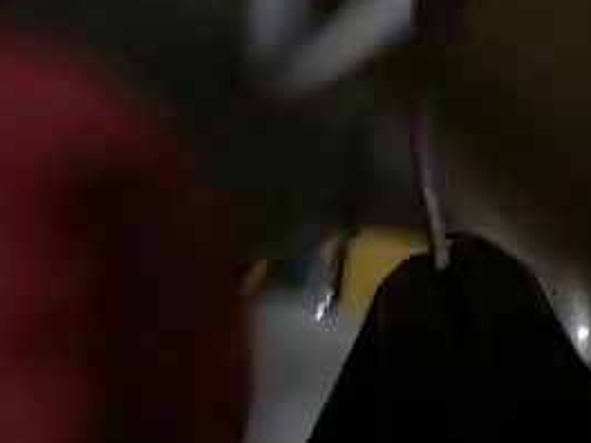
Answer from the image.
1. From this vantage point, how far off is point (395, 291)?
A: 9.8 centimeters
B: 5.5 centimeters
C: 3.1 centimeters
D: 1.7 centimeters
A
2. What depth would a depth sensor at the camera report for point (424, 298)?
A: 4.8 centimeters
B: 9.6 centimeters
B
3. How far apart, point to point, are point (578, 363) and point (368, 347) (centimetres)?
2.0 centimeters
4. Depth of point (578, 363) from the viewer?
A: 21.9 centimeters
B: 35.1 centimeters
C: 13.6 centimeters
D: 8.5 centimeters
D
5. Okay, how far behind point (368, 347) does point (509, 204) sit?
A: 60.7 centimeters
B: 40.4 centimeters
B
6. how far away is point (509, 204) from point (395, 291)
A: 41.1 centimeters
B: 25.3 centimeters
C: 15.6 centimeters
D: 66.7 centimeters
A
